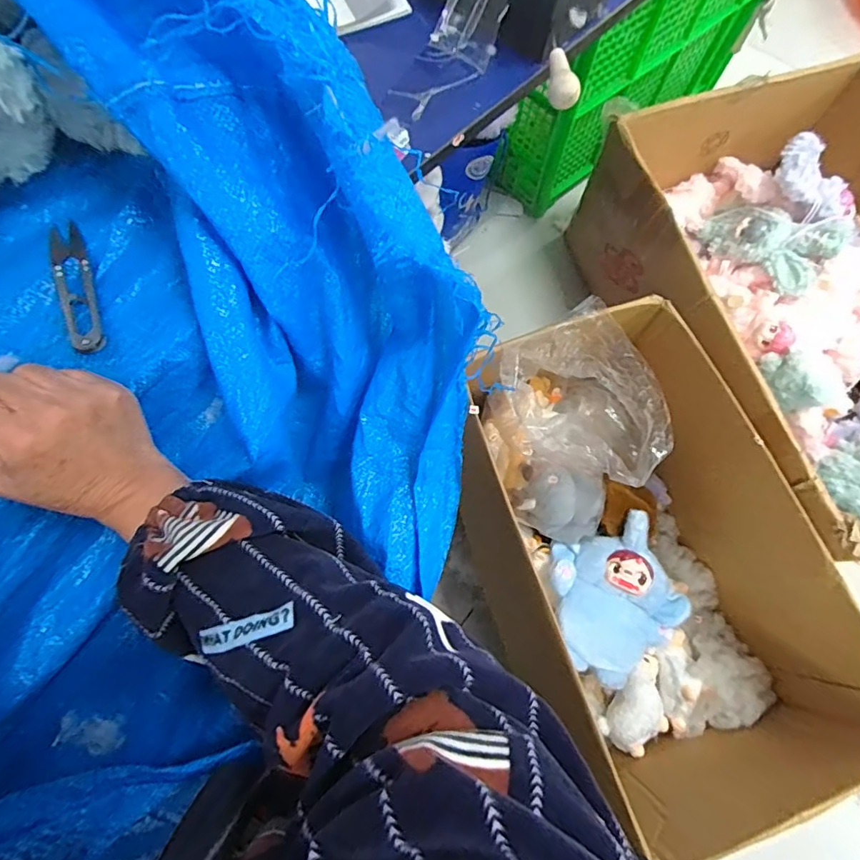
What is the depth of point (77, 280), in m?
0.333
